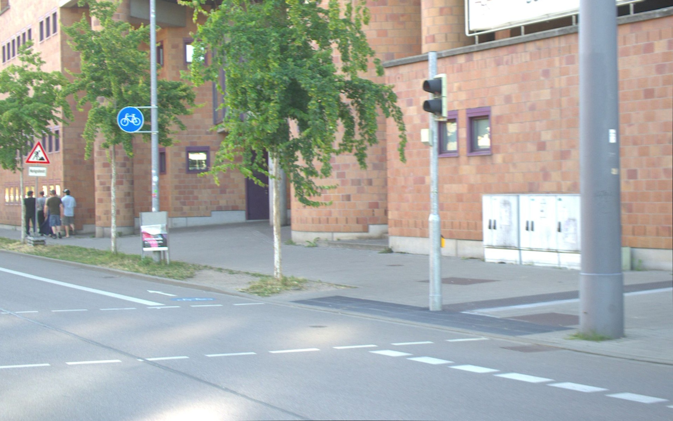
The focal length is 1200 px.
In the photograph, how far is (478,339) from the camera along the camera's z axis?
14389 mm

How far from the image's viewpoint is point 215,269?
91.7 ft

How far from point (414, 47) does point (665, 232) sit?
11.7 m

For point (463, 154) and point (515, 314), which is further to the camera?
point (463, 154)

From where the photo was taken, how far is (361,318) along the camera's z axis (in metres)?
17.2

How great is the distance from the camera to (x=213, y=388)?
1059 cm

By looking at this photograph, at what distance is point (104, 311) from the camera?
62.5 ft

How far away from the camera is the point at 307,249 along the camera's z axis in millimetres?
33177

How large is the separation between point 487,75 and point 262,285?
6.55 m

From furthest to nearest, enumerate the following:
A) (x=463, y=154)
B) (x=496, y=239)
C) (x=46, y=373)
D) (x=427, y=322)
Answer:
1. (x=463, y=154)
2. (x=496, y=239)
3. (x=427, y=322)
4. (x=46, y=373)

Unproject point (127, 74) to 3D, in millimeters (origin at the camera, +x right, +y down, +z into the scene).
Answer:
(-4963, -3129, 28812)

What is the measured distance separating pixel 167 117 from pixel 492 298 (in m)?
11.6

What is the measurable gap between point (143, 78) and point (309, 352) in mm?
16904

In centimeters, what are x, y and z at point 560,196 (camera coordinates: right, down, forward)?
(443, -20, 2350)

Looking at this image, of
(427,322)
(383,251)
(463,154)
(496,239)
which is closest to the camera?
(427,322)

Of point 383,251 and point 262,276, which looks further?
point 383,251

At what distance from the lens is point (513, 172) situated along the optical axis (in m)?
24.8

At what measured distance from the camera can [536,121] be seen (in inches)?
950

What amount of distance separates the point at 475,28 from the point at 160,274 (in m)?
8.97

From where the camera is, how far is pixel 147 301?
69.0 feet

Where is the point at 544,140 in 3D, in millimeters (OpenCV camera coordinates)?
(4188, -1290, 23874)

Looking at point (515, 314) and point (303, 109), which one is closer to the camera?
point (515, 314)

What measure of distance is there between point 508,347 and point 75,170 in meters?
33.5
